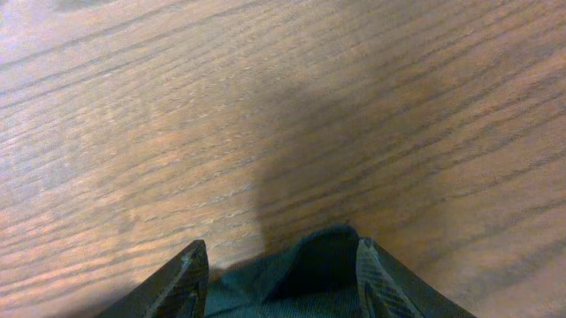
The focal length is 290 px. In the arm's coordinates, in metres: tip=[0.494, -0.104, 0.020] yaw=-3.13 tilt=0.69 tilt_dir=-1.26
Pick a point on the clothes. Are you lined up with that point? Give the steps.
Clothes: at (309, 274)
Going straight down, the gripper lands at: (295, 254)
Gap right in the image ≈ 0.006 m
Gap up in the image ≈ -0.008 m
Image right, in the arm's axes = (cos(yaw), sin(yaw)) = (cos(-3.13), sin(-3.13)) = (-1.000, -0.012)
Image up, in the arm's axes = (-sin(yaw), cos(yaw)) = (0.012, -1.000)
Move = gap right × image right + gap up × image up = 0.006 × (-1.000, -0.012) + (-0.008) × (0.012, -1.000) = (-0.006, 0.008) m
Goal = tip + move = (0.494, -0.104) + (-0.006, 0.008) = (0.488, -0.096) m
Length of the move = √((-0.006)² + 0.008²) = 0.010 m
Lined up (within 0.02 m)? 0.010 < 0.02, so yes
